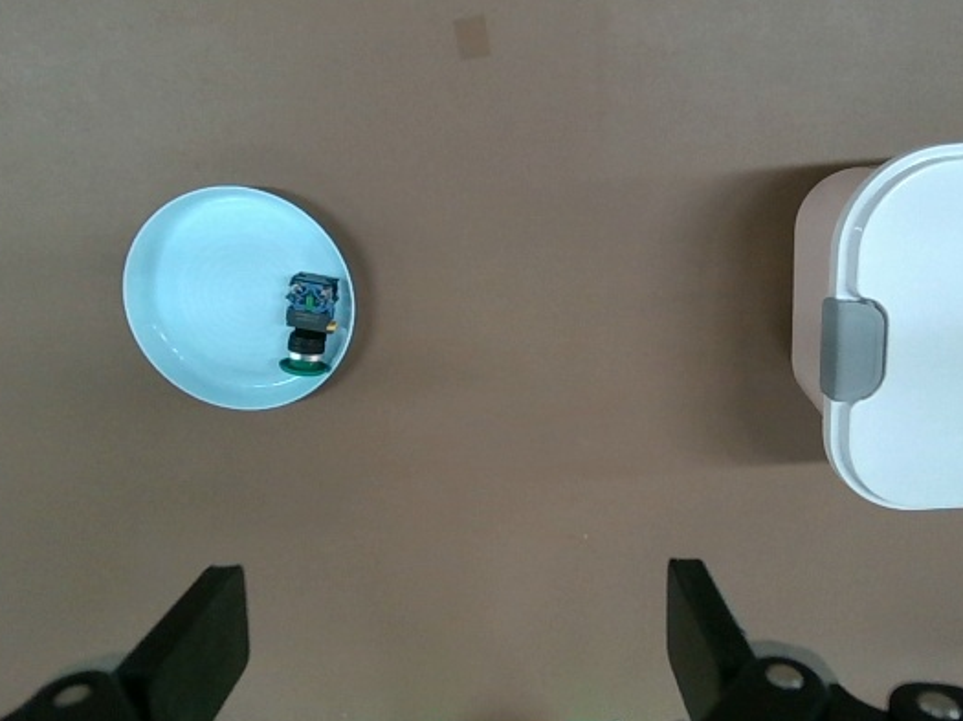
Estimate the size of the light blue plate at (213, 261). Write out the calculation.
Real size ≈ 18.3 cm
Edges: (123, 298), (353, 298)
Apparent size = 353 - 123 = 230 px
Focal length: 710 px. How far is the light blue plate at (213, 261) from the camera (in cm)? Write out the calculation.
Distance from the camera = focal length * real size / apparent size = 710 * 18.3 / 230 = 56.5 cm
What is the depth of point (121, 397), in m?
0.61
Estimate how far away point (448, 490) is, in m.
0.63
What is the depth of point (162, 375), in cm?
58.1
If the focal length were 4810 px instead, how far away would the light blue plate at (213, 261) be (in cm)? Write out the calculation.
Distance from the camera = focal length * real size / apparent size = 4810 * 18.3 / 230 = 382.7 cm
